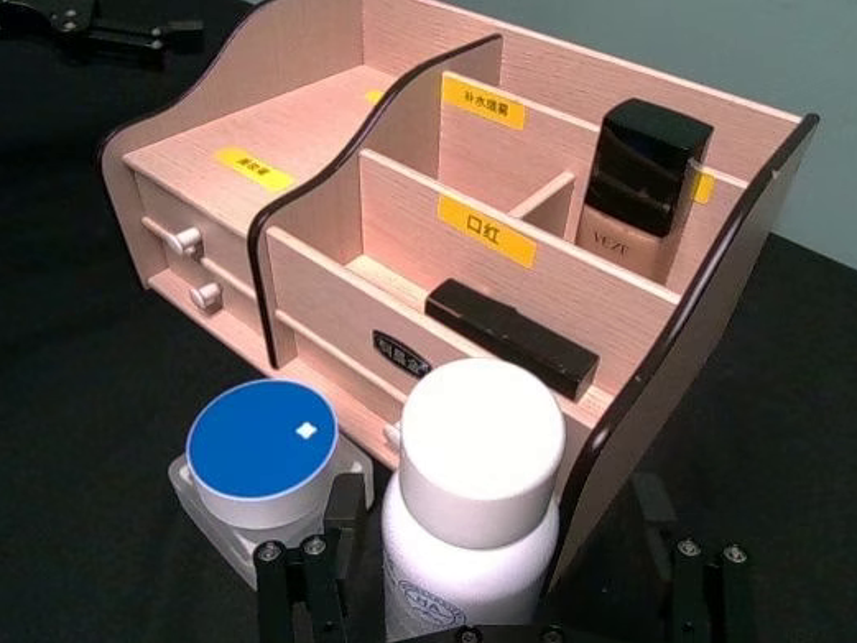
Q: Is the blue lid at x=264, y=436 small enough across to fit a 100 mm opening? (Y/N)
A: Y
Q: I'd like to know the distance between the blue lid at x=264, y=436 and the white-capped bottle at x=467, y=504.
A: 129 mm
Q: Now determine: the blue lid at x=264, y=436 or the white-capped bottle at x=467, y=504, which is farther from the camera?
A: the blue lid
